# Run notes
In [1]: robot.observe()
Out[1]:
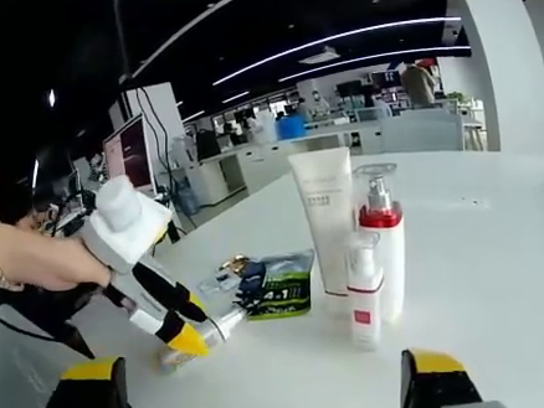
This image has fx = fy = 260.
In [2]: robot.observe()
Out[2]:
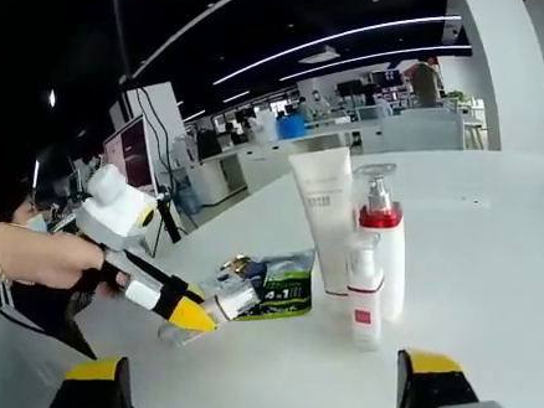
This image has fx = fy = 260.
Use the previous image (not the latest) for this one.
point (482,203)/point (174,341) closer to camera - Point (174,341)
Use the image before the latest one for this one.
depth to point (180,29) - 283 cm
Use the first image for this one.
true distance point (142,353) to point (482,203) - 67 cm
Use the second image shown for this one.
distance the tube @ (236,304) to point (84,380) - 20 cm
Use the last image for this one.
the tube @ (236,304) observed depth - 26 cm
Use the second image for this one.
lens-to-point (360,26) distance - 369 cm
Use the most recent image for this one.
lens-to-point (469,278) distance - 25 cm
